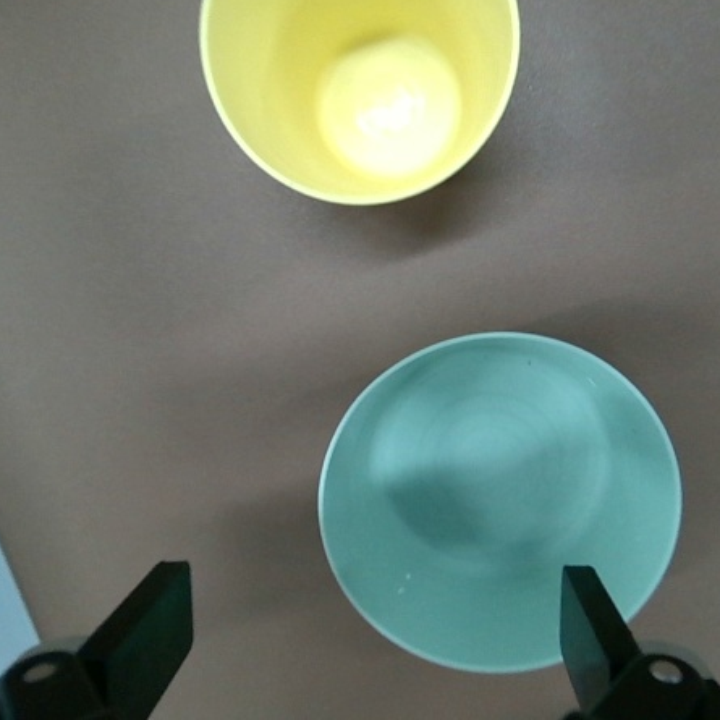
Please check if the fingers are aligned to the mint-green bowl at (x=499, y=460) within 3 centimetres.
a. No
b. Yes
a
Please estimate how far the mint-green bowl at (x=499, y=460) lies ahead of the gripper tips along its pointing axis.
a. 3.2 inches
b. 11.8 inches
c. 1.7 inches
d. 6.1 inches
a
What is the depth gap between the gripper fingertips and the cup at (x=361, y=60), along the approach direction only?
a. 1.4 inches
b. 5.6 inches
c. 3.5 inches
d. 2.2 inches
d
